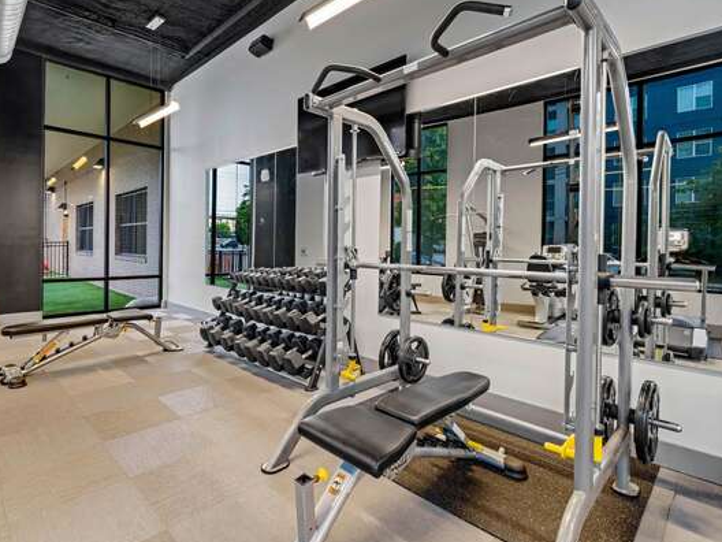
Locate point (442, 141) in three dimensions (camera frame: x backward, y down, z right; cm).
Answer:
(-329, -101, 64)

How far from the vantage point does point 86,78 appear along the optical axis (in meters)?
6.42

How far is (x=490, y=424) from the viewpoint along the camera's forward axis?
2.59 meters

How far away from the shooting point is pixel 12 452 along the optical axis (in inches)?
88.0

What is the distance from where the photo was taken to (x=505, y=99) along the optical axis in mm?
2873

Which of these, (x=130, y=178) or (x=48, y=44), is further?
(x=130, y=178)

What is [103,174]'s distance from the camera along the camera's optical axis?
692cm

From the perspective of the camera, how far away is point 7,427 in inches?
99.2

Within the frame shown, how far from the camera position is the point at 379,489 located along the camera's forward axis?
194 centimetres

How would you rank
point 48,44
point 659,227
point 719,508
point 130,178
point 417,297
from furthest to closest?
1. point 130,178
2. point 48,44
3. point 417,297
4. point 659,227
5. point 719,508

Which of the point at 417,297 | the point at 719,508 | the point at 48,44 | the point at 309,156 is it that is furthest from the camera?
the point at 48,44

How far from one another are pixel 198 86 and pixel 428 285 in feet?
16.5

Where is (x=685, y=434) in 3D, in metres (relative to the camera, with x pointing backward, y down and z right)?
(-2.06, 0.80, 1.58)

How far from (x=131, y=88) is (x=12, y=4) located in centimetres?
374

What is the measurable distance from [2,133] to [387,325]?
572 cm

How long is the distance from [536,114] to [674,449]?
84.8 inches

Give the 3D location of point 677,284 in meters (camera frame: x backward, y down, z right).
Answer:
(-1.27, 0.04, 0.95)

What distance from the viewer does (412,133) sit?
3334 millimetres

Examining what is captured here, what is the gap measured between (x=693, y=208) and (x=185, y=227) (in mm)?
6201

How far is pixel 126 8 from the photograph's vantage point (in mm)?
4837

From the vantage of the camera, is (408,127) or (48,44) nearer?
(408,127)

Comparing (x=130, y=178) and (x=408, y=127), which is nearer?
(x=408, y=127)

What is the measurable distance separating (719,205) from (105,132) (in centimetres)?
738
